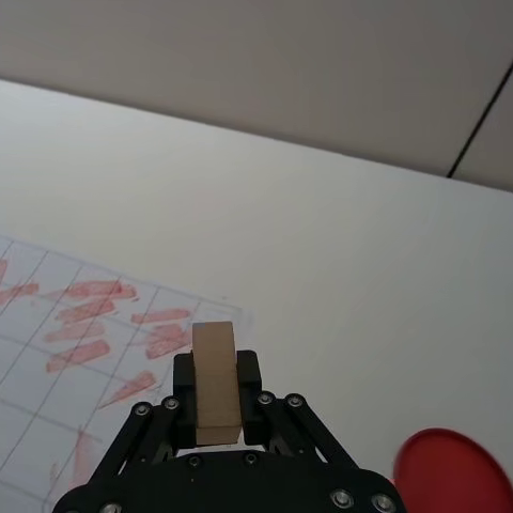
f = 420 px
Question: Compute the norm of the vector from the white counter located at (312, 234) to the red-marked sheet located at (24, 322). Tell me briefly.
Answer: Straight line: 23.8 centimeters.

Question: Ignore everything else; how wide is the stamp? Tell me briefly.
Answer: Just about 1.6 centimeters.

Question: How much does the stamp measure along its longest side? Tell me briefly.
Answer: Approximately 4.6 centimeters.

